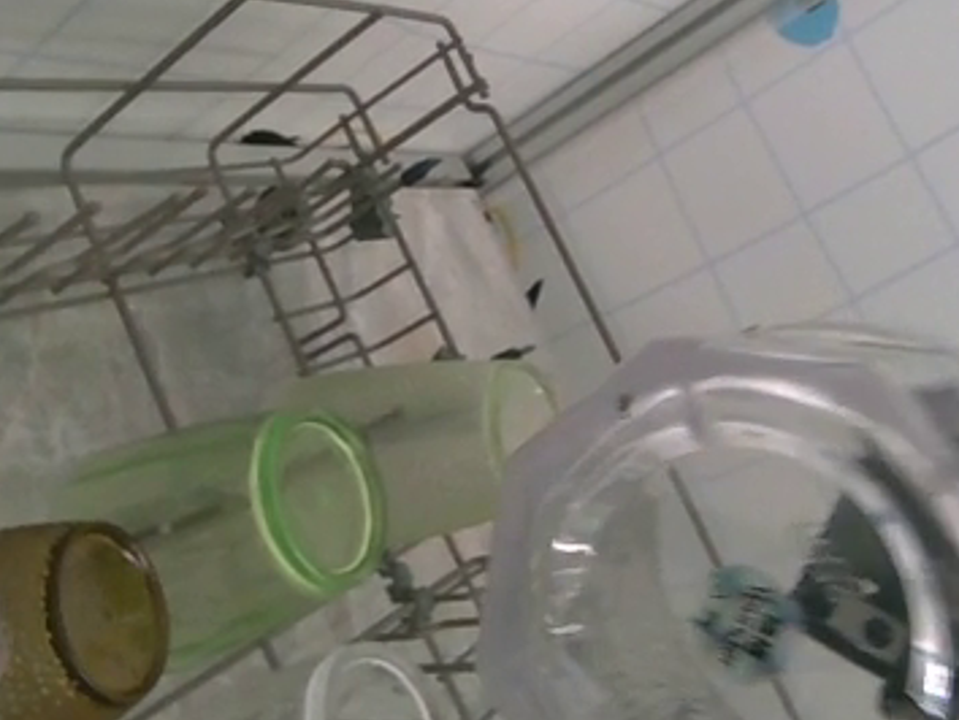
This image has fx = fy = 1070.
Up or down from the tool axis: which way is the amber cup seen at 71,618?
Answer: down
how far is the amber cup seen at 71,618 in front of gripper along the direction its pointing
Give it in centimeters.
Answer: 12 centimeters
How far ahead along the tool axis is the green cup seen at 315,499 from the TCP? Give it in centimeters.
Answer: 20 centimeters
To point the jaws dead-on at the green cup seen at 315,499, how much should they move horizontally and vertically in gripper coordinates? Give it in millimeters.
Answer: 59 millimeters to the left, then 173 millimeters down
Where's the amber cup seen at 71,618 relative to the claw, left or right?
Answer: left
